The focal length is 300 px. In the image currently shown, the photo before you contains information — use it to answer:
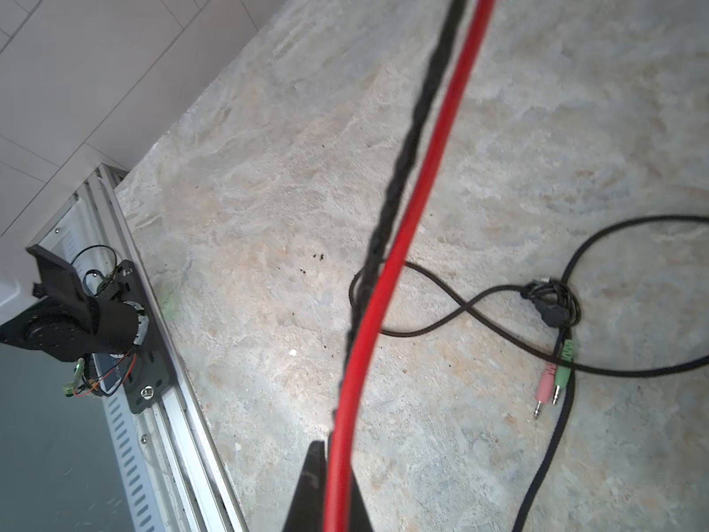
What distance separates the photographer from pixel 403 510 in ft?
0.809

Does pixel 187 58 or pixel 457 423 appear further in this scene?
pixel 187 58

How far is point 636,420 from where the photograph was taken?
230mm

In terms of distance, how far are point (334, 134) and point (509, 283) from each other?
252 millimetres

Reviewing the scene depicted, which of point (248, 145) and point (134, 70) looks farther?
point (134, 70)

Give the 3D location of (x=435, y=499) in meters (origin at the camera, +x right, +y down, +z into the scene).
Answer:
(0.066, 0.181, 0.243)

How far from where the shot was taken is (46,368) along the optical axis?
403 mm

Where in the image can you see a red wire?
(434, 152)

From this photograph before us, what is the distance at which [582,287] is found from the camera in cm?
26.2

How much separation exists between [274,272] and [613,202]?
321 millimetres

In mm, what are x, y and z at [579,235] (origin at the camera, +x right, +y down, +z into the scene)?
(187, -22, 274)

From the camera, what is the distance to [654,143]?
281 millimetres

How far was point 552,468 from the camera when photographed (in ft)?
0.762

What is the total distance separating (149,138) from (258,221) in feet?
1.105

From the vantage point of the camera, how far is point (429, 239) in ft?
1.007

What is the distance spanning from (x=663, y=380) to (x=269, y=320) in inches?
13.08

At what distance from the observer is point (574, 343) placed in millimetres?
252

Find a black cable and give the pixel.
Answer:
(403, 152)

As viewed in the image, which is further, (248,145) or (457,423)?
(248,145)
